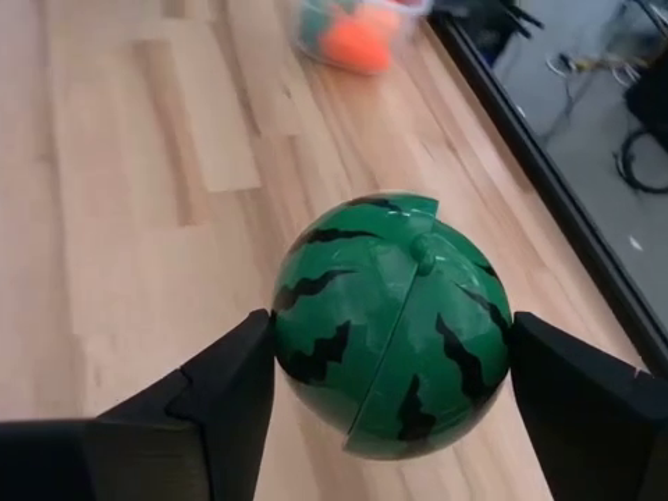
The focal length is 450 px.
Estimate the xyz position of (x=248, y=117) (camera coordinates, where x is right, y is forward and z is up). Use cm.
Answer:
(-7.2, 38.7, 11.2)

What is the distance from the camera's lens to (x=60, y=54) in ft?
1.241

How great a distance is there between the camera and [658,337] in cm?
33.9

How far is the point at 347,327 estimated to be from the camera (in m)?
0.090

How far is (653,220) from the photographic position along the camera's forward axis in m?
1.714

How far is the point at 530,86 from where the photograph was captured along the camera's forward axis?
6.590 feet

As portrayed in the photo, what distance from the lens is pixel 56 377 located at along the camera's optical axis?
25.5cm

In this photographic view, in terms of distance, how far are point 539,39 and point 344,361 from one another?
2639 mm

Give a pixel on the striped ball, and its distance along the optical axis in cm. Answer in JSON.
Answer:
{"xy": [391, 323], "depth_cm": 8.8}

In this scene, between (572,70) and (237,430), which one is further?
(572,70)

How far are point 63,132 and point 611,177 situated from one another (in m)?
1.996

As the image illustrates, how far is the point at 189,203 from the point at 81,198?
0.228 ft

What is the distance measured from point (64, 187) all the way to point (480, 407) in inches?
12.54

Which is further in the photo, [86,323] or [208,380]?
[86,323]

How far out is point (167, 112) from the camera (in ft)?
1.220

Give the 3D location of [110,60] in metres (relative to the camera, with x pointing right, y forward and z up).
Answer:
(-0.185, 0.387, 0.158)

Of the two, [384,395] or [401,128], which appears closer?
[384,395]

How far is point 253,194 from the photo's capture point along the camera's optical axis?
1.140ft
